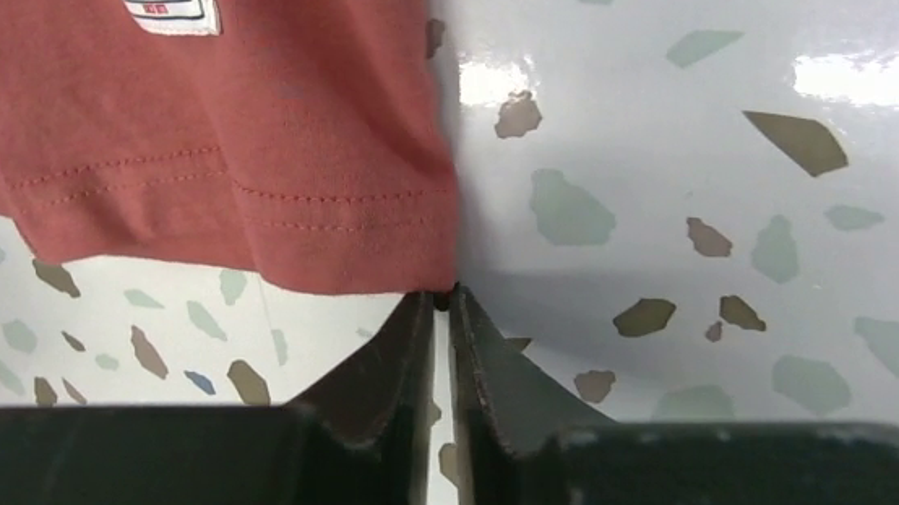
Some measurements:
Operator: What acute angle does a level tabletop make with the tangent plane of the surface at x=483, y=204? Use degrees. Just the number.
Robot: 0
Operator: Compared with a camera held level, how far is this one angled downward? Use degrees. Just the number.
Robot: 54
